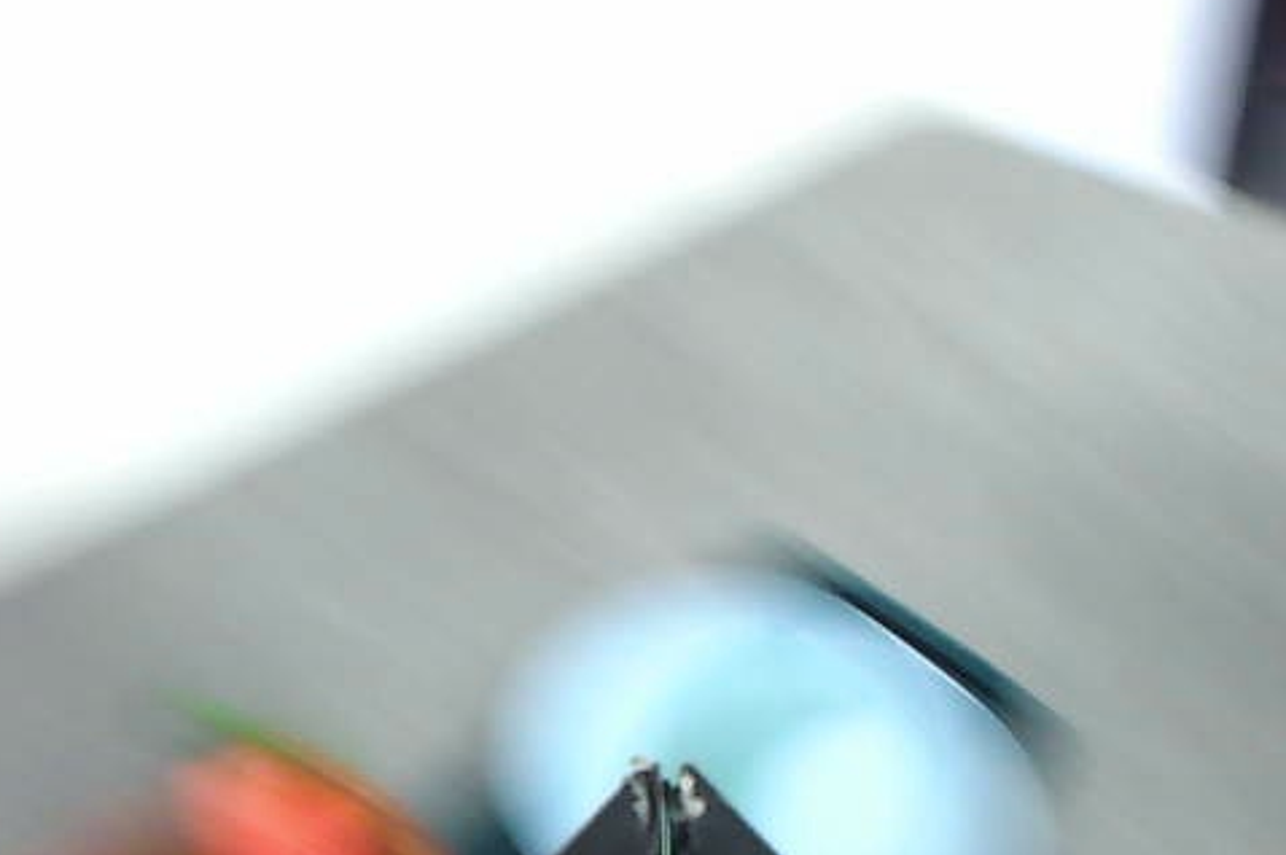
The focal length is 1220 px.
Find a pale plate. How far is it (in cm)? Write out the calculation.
Location: (862, 778)
Edge pixels: (516, 675), (1052, 836)
Span in the image = sqrt((1052 - 516)^2 + (836 - 675)^2) = 560 px
Physical span ≈ 26.2 cm
Distance = focal length * physical span / span in the image = 1220 * 26.2 / 560 = 57.1 cm
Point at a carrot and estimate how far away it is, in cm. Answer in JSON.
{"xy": [291, 853], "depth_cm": 45.4}
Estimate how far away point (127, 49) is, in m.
0.613
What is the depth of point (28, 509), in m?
0.702
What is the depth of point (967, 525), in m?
0.681
